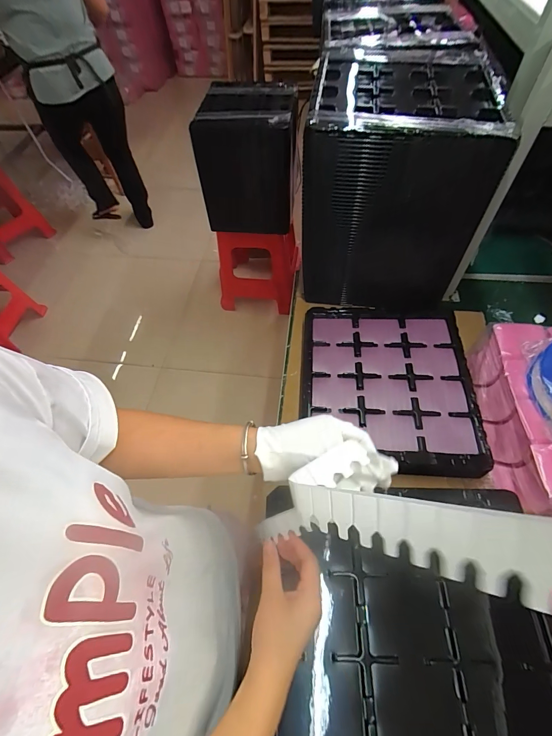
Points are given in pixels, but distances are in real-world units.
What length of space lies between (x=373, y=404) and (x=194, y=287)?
5.458 feet

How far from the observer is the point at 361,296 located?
917 millimetres

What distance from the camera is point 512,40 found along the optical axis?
1034 mm

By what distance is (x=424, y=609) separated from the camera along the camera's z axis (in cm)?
40.6

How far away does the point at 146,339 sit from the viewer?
2.415m

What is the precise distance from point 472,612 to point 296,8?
2.797 meters

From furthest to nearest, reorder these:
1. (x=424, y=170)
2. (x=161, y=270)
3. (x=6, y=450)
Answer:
(x=161, y=270) > (x=424, y=170) > (x=6, y=450)

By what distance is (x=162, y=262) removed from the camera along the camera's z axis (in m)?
2.038

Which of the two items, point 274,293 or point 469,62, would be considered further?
point 274,293

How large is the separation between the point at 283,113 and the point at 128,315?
1.664 meters

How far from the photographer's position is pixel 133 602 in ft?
0.779

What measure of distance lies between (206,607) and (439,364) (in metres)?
0.598

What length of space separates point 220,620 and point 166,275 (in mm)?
1988

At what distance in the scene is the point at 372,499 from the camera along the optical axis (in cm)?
20.4

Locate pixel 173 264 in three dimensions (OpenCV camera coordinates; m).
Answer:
(-0.601, -0.609, 2.020)

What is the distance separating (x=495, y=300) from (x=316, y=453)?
75.1 cm

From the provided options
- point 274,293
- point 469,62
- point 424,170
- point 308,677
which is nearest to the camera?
point 308,677

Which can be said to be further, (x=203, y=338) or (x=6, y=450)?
(x=203, y=338)

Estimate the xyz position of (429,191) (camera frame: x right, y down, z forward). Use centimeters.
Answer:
(28.9, -33.2, 64.8)

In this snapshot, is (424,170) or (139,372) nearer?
(424,170)

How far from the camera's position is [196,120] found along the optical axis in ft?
3.728

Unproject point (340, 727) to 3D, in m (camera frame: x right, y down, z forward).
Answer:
(0.068, 0.380, 0.364)

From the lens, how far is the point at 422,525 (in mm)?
174
